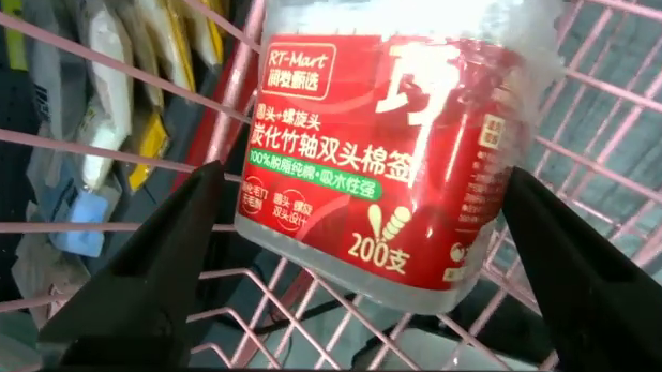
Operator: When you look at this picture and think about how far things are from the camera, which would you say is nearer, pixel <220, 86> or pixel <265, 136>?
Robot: Pixel <265, 136>.
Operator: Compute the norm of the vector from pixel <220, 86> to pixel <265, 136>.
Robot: 10.4 inches.
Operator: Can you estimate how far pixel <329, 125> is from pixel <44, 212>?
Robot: 21.4 inches.
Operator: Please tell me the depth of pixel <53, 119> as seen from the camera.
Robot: 15.3 inches.
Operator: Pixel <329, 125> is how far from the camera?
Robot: 4.8 inches.
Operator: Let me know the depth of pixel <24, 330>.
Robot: 23.3 inches.
